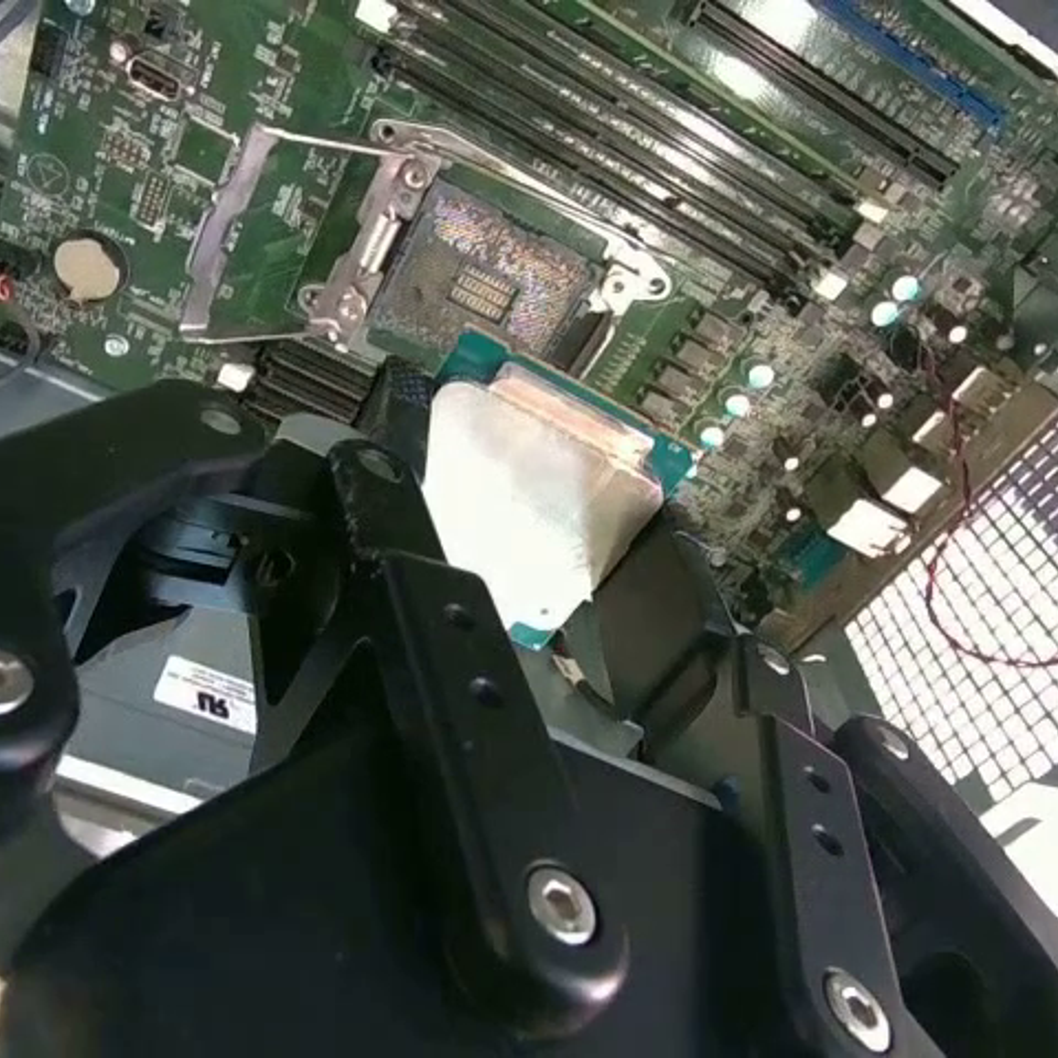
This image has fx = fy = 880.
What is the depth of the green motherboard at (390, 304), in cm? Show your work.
Physical size: about 31.7 cm
Edge pixels: (25, 304), (1012, 304)
Size in pixels = 1012 - 25 = 987 px
Depth = focal length * physical size / size in pixels = 880 * 31.7 / 987 = 28.3 cm
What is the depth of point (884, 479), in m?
0.29
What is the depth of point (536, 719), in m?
0.08
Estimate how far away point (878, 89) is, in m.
0.24
